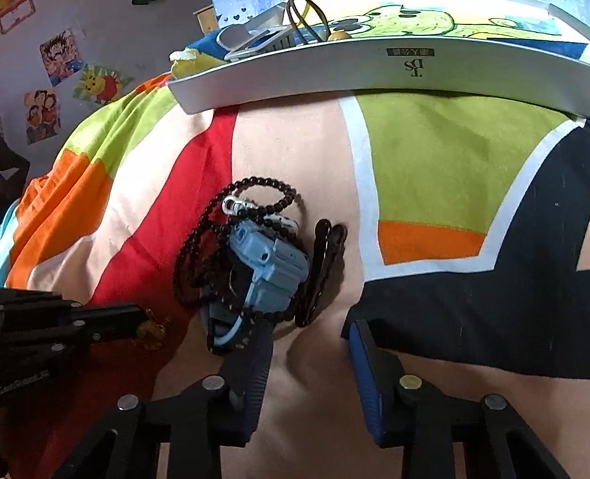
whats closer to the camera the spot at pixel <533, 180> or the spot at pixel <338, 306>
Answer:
The spot at pixel <533, 180>.
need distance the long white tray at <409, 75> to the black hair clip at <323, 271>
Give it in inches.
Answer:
4.5 inches.
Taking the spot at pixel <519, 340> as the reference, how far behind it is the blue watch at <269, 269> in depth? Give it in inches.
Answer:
1.9 inches.
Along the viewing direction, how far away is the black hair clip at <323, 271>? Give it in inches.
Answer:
5.7 inches.
